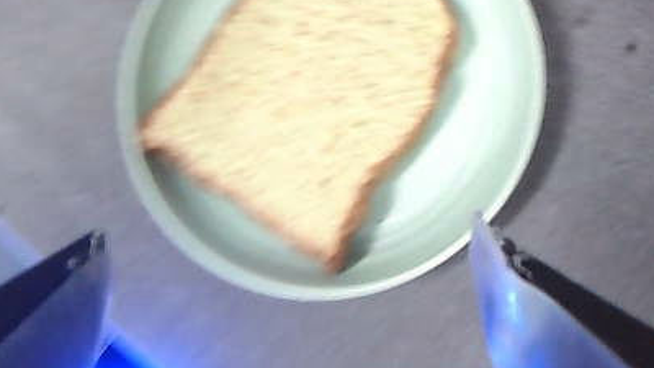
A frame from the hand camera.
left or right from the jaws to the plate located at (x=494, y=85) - Right.
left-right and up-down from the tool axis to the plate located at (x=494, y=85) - Right by 9.2 cm / down by 4.1 cm.
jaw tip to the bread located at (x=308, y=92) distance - 21.9 cm.
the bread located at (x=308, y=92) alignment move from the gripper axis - Right by 0.7 cm / down by 4.7 cm.
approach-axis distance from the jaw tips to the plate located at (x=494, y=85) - 20.3 cm.
